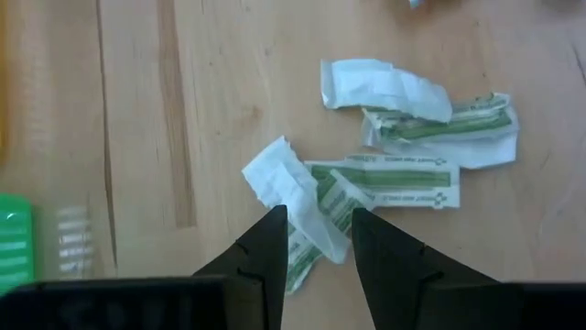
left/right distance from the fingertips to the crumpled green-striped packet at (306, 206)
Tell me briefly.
Close to 0.006 m to the left.

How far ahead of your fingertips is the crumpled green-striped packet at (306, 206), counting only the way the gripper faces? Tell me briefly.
About 0.012 m along the axis.

